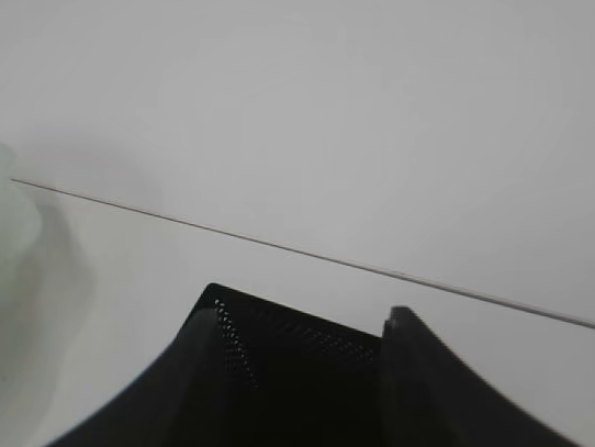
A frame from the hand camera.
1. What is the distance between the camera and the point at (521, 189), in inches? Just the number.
12
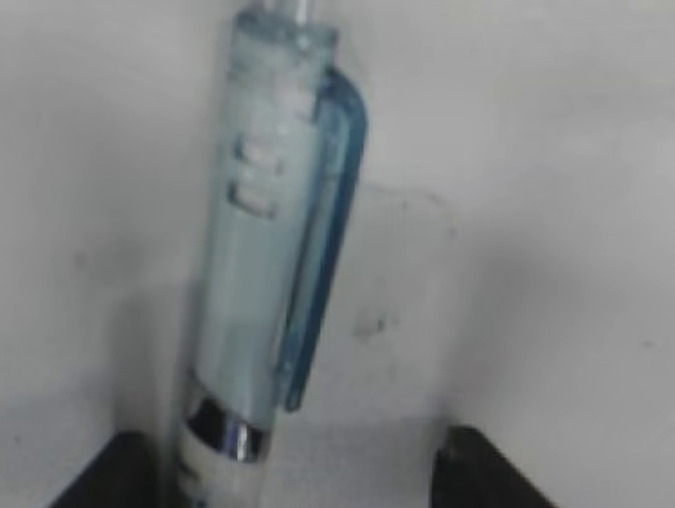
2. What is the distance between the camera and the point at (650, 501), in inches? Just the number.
5
